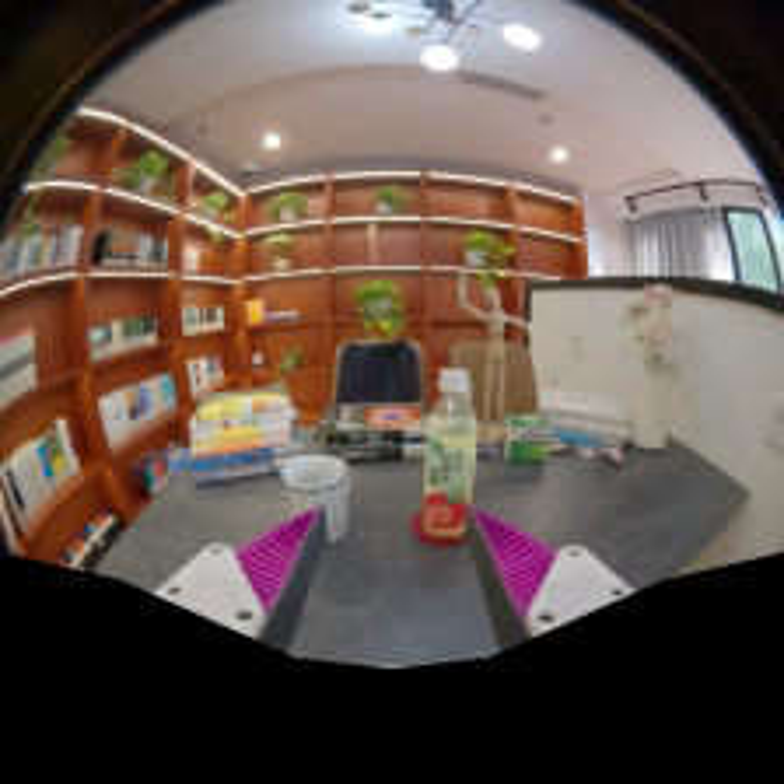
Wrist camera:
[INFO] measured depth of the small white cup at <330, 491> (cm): 33.5
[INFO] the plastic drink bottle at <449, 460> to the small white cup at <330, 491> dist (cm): 14.0
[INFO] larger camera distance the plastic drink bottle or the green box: green box
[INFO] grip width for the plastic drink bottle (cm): 4.9
